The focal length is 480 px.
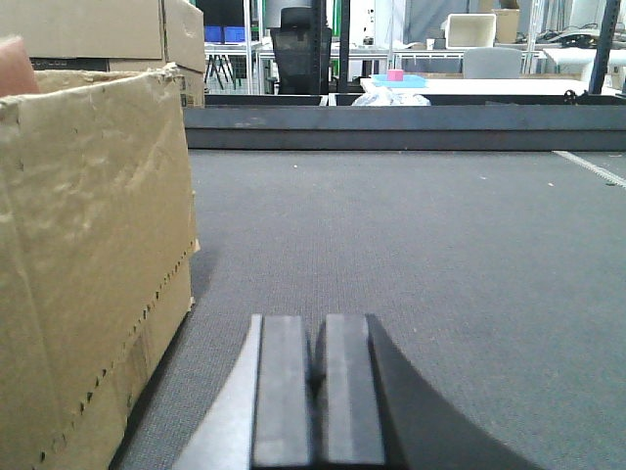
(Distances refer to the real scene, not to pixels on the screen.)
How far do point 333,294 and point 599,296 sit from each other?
9.41 inches

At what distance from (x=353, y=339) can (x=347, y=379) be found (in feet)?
0.041

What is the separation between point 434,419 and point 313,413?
0.79 inches

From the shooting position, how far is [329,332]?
10.3 cm

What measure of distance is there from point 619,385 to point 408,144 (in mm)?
664

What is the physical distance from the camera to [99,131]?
0.776 feet

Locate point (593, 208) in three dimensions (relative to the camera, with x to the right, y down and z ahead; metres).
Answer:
(0.377, -0.015, 0.656)

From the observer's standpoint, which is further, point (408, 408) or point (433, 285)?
point (433, 285)

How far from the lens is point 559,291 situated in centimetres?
44.9

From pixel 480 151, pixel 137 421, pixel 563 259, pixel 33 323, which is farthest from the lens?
pixel 480 151

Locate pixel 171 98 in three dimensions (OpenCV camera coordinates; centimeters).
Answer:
(-11.0, -9.5, 38.1)

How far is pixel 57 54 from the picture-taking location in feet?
4.211

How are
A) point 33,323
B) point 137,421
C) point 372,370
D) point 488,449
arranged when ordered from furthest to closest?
point 137,421, point 33,323, point 372,370, point 488,449

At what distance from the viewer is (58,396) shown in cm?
18.2

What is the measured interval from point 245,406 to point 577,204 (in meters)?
0.699

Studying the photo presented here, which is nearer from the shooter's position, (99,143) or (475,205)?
(99,143)

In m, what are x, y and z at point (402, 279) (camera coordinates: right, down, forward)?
(0.088, 0.059, 0.474)

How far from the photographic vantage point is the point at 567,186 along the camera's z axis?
740 mm

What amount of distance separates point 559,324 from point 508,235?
19.1 centimetres

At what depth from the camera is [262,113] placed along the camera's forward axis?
121.7 centimetres

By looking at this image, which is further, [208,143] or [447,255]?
[208,143]

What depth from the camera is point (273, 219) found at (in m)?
0.629

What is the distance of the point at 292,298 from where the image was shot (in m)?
0.444
